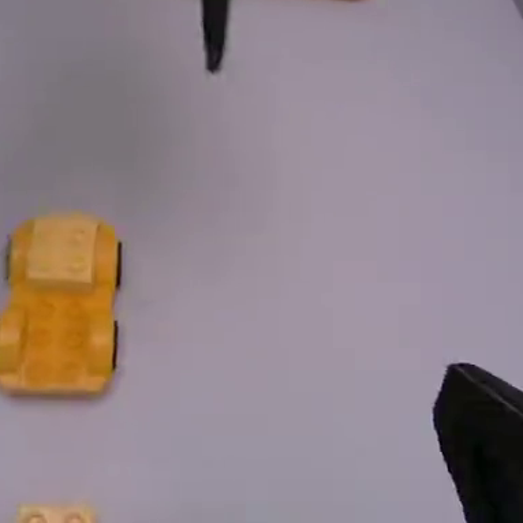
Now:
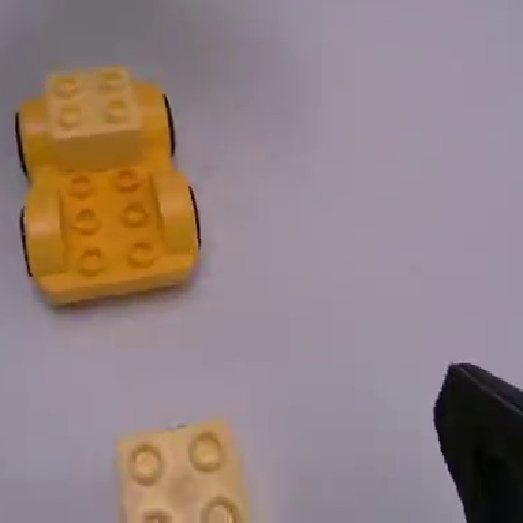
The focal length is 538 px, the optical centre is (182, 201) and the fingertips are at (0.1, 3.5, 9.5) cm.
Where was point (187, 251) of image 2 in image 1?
[102, 375]
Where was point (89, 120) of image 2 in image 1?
[54, 267]
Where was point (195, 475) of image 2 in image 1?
out of view
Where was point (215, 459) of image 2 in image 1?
out of view
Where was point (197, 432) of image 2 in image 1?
[71, 513]
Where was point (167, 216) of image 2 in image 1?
[94, 346]
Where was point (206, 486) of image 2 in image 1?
out of view
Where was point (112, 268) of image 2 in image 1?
[49, 377]
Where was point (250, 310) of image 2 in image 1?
[140, 424]
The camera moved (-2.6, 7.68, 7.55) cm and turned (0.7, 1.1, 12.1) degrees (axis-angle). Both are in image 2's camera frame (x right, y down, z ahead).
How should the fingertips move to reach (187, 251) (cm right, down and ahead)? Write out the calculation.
Match in image 1: (102, 375)
Lens distortion: small
Without the rotation = (102, 375) rotated by (-0.7, -1.1, -12.1) degrees = (130, 397)
Parallax in y = 397 - 251 = 146 px
Pixels from centre = 397 - 201 = 196 px
Depth = (focal length * move down - pixels from centre * move ahead) / parallax = (538 * 7.68 - 196 * 7.55) / 146 = (4131.84 - 1479.8) / 146 = 2652.04 / 146 = 18.2 cm
Right of the camera = (x - centre x) * depth / focal length = (187 - 182) * 18.2 / 538 = 0.2 cm
Down from the camera = (y - centre y) * depth / focal length = (251 - 201) * 18.2 / 538 = 1.7 cm
From the fingertips = (right, down, depth) - fingertips = (0.2, 1.7, 18.2) - (0.1, 3.5, 9.5) = (0.1, -1.8, 8.7) cm
If I closed now, would that point be between the fingertips? no
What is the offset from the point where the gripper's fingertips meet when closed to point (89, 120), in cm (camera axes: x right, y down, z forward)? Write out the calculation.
Match in image 1: (54, 267)
Lens distortion: small
Without the rotation = (54, 267) rotated by (-0.7, -1.1, -12.1) degrees = (60, 301)
Parallax in y = 301 - 120 = 181 px
Pixels from centre = 301 - 201 = 100 px
Depth = (focal length * move down - pixels from centre * move ahead) / parallax = (538 * 7.68 - 100 * 7.55) / 181 = (4131.84 - 755) / 181 = 3376.84 / 181 = 18.7 cm
Right of the camera = (x - centre x) * depth / focal length = (89 - 182) * 18.7 / 538 = -3.2 cm
Down from the camera = (y - centre y) * depth / focal length = (120 - 201) * 18.7 / 538 = -2.8 cm
From the fingertips = (right, down, depth) - fingertips = (-3.2, -2.8, 18.7) - (0.1, 3.5, 9.5) = (-3.3, -6.3, 9.2) cm
If I closed now, would that point be between the fingertips? no
